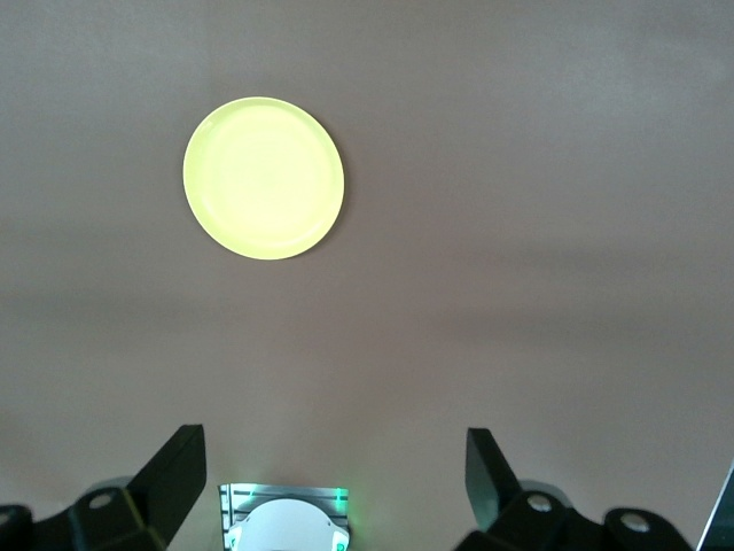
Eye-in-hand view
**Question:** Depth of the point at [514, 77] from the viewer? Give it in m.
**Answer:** Around 0.493 m.

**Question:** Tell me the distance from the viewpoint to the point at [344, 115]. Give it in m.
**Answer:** 0.507 m.

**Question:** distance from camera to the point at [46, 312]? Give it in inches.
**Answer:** About 23.0 in from the camera.

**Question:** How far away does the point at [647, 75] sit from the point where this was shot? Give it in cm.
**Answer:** Approximately 49.2 cm.

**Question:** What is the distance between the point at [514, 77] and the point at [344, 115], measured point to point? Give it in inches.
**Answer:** ~7.7 in

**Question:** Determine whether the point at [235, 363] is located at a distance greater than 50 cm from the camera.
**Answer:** Yep.

